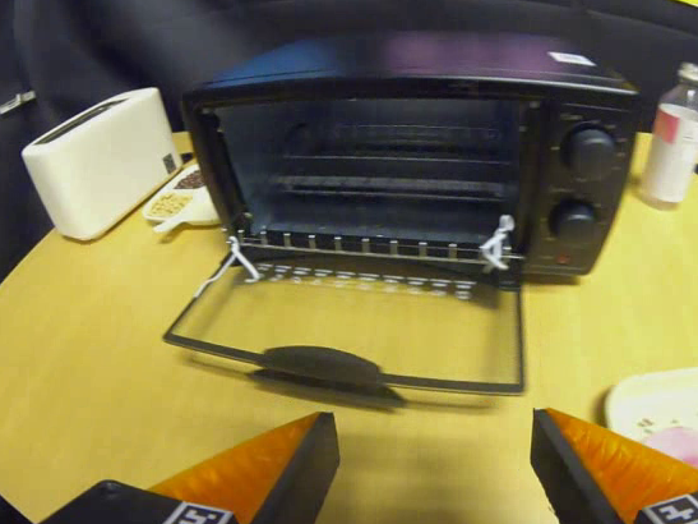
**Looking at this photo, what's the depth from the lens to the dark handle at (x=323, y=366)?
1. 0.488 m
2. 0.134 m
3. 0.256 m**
3. 0.256 m

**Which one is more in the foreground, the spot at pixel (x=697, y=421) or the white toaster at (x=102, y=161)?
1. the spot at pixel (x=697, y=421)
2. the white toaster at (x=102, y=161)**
1. the spot at pixel (x=697, y=421)

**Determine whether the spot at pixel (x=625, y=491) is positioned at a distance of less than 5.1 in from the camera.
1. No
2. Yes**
2. Yes

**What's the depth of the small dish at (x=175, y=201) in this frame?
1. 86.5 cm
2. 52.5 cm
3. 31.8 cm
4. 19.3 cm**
2. 52.5 cm

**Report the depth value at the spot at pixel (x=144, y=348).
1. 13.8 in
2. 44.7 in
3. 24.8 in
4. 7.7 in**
1. 13.8 in

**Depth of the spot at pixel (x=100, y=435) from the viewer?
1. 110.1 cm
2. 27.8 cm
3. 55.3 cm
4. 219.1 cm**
2. 27.8 cm

